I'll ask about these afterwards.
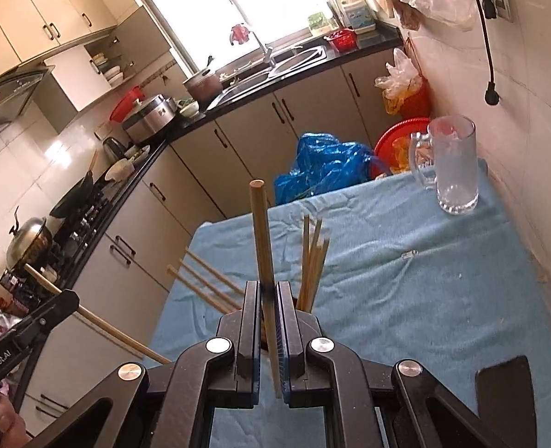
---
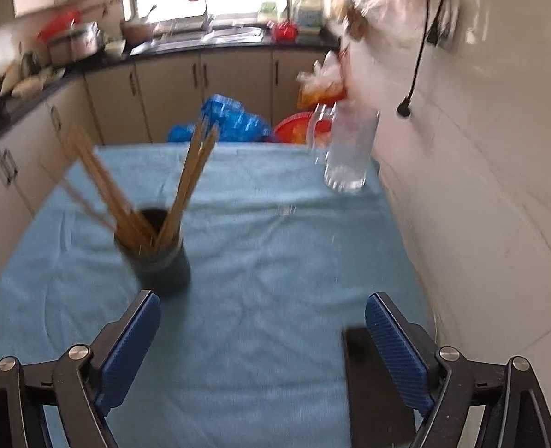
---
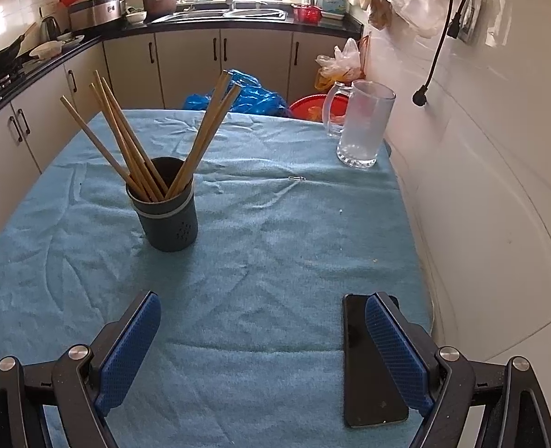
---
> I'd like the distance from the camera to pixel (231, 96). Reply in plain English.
The distance between the camera and pixel (231, 96) comes out to 9.4 inches.
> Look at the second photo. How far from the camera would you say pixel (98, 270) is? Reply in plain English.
Pixel (98, 270) sits 14.6 inches from the camera.
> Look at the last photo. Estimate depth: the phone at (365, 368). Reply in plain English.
The camera sees the phone at (365, 368) at a depth of 10.9 inches.
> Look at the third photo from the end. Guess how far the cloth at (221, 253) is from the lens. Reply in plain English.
The cloth at (221, 253) lies at roughly 25.2 inches from the camera.
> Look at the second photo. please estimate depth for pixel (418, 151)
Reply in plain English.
The z-distance from the camera to pixel (418, 151) is 23.4 inches.
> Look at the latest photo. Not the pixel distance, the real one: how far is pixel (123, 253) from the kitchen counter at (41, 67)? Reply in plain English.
Measured in 3D, the distance from pixel (123, 253) to the kitchen counter at (41, 67) is 48.1 inches.
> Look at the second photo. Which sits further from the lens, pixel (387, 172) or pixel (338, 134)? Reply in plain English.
Between pixel (387, 172) and pixel (338, 134), the one that lies farther from the camera is pixel (387, 172).
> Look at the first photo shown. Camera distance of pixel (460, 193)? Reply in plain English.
The estimated depth of pixel (460, 193) from the camera is 15.6 inches.
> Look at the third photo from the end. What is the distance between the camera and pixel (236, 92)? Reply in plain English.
The image puts pixel (236, 92) at a depth of 59.7 inches.
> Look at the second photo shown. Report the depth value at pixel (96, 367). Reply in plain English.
Pixel (96, 367) lies at roughly 2.6 inches from the camera.
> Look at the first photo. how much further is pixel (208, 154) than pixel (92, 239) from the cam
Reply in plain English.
Relative to the camera, pixel (208, 154) is deeper than pixel (92, 239) by 25.0 inches.
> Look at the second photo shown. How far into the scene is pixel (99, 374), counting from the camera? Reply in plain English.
Relative to the camera, pixel (99, 374) sits at a depth of 2.5 inches.
